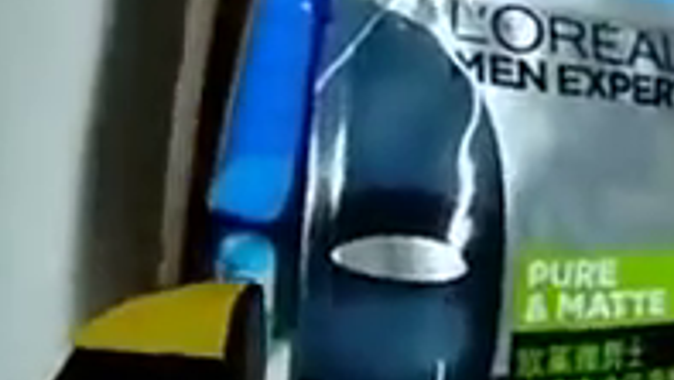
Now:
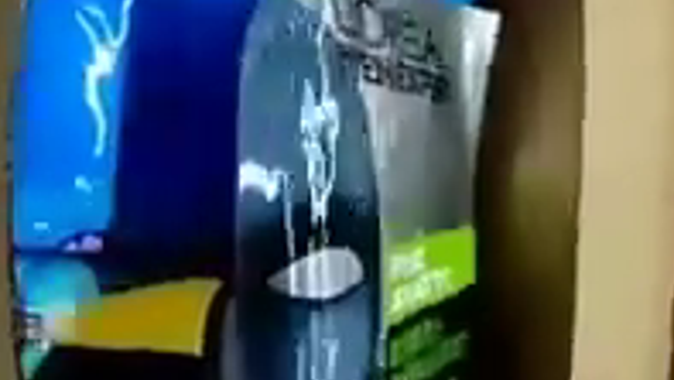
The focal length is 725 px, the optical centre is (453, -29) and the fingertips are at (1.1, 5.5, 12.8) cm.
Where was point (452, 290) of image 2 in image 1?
[672, 315]
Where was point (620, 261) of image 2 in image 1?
out of view
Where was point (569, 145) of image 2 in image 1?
out of view
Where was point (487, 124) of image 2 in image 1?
out of view
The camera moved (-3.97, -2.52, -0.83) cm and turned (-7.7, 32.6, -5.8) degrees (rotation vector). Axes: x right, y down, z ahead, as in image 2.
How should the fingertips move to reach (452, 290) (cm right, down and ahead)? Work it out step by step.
Match in image 1: (672, 315)
Lens distortion: too large to triangulate
Depth by eye ≈ 18.9 cm
Right of the camera ≈ 0.0 cm
Down from the camera ≈ 8.9 cm
Offset = (right, down, depth) - fingertips = (0.0, 8.9, 18.9) - (1.1, 5.5, 12.8) = (-1.1, 3.4, 6.1) cm
Between the fingers? no
